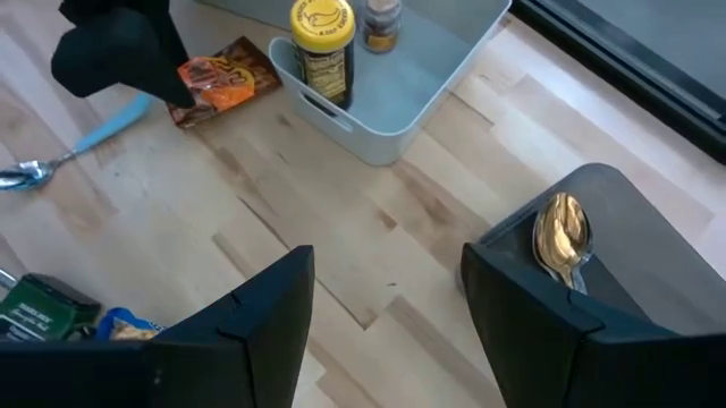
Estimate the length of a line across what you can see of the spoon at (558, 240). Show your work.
Real size ≈ 5.0 cm
Endpoints: (534, 236), (592, 246)
Size in the image = √((592 − 534)² + (246 − 236)²) = 59 px
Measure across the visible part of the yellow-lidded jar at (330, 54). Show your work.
Real size ≈ 4.5 cm
Endpoints: (297, 54), (353, 54)
Size in the image = 353 − 297 = 56 px
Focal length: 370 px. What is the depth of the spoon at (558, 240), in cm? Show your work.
Distance = focal length × real size ÷ size in the image = 370 × 5.0 ÷ 59 = 31.4 cm
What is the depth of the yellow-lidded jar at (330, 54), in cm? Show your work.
Distance = focal length × real size ÷ size in the image = 370 × 4.5 ÷ 56 = 29.7 cm
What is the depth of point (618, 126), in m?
0.38
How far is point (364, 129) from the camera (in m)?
0.28
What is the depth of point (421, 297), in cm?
32.0
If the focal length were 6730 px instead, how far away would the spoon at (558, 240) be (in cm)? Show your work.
Distance = focal length × real size ÷ size in the image = 6730 × 5.0 ÷ 59 = 570.3 cm
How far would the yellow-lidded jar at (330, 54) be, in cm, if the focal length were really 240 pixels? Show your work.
Distance = focal length × real size ÷ size in the image = 240 × 4.5 ÷ 56 = 19.3 cm
